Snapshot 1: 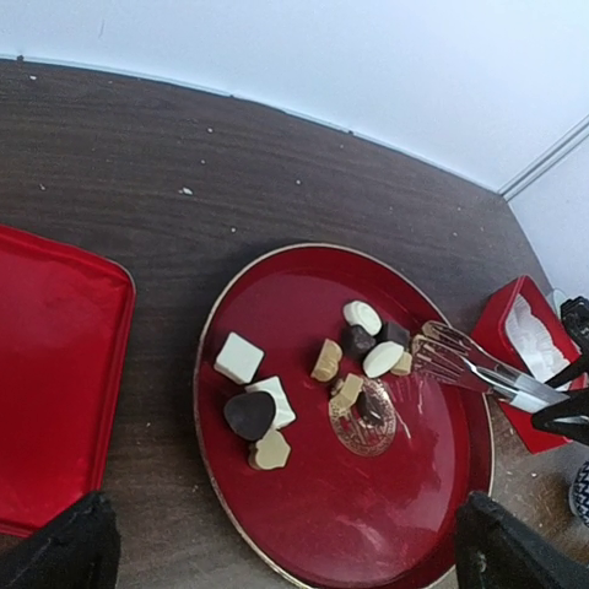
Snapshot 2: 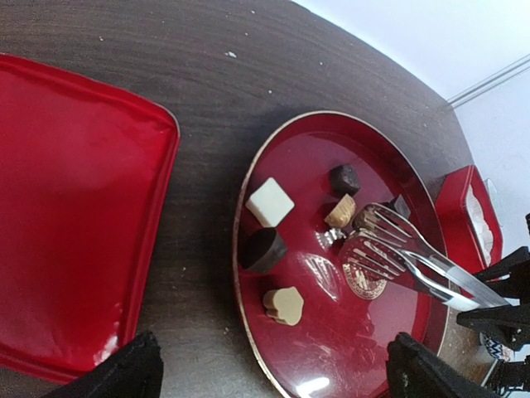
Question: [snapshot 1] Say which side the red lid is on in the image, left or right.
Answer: left

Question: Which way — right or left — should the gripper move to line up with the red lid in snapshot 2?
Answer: left

